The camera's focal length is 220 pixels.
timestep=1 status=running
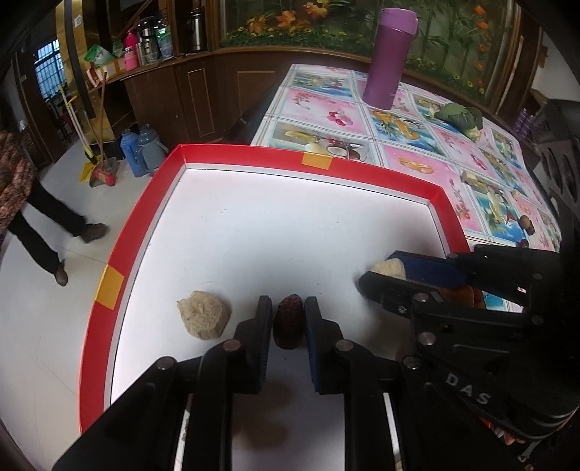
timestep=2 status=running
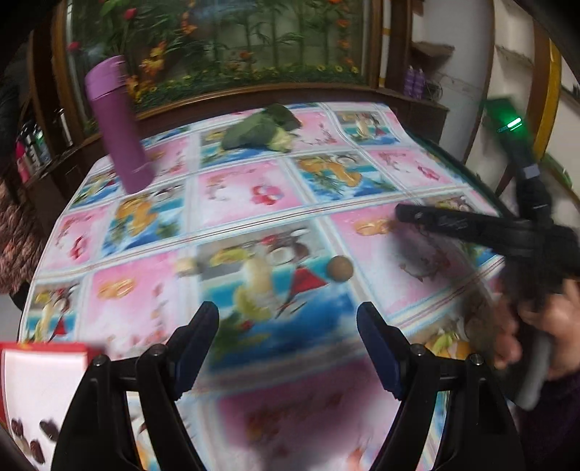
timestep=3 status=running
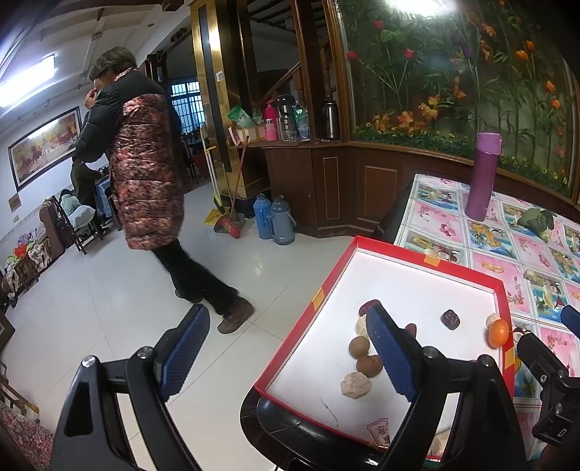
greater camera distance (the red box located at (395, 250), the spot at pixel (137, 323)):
spot at pixel (137, 323)
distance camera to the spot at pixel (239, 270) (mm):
1591
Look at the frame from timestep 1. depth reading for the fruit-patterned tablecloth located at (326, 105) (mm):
320
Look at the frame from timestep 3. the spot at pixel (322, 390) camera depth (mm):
180
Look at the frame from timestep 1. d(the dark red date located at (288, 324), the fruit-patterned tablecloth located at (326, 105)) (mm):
352
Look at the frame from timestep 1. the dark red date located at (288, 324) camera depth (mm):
113
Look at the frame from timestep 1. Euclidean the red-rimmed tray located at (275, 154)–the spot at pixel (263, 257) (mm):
91
